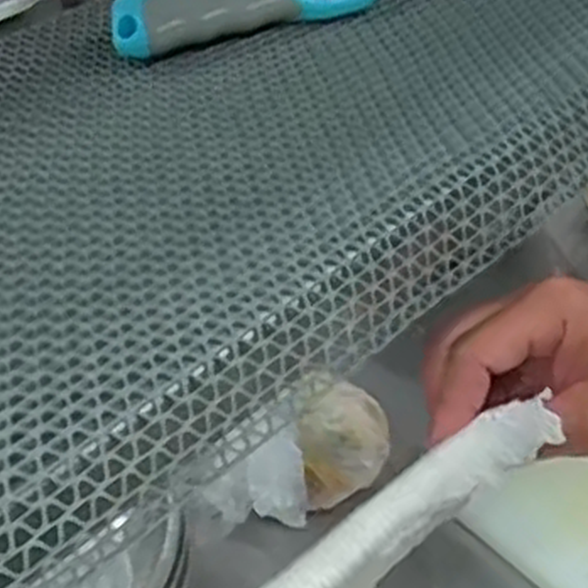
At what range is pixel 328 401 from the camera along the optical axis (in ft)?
2.405

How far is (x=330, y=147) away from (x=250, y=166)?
6.2 centimetres

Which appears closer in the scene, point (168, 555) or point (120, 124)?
point (168, 555)

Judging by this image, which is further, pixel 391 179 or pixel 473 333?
pixel 391 179

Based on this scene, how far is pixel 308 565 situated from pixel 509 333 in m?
0.110

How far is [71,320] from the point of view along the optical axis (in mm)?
591

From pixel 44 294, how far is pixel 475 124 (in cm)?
34.6

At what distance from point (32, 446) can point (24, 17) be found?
1.328 metres

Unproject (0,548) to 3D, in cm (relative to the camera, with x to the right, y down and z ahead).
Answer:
(-14.4, 12.6, 48.9)

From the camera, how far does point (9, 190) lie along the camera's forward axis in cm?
70.6

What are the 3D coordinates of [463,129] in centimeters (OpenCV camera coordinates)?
(13.2, -12.8, 73.3)

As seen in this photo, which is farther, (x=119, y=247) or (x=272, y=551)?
(x=272, y=551)

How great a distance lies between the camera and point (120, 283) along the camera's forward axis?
625 millimetres

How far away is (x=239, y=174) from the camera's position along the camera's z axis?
28.03 inches

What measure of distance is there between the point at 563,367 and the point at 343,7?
0.204m

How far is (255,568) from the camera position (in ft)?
2.510

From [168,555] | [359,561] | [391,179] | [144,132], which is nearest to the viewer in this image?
[359,561]

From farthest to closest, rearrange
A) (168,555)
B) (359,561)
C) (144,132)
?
(144,132) > (168,555) > (359,561)

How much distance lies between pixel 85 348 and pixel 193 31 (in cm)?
21.8

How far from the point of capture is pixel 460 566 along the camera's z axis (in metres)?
0.702

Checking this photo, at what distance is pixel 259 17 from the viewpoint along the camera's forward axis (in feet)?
1.412

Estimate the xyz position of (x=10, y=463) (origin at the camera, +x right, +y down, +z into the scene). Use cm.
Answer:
(-14.4, 8.7, 50.6)

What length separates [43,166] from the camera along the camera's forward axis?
0.726 metres
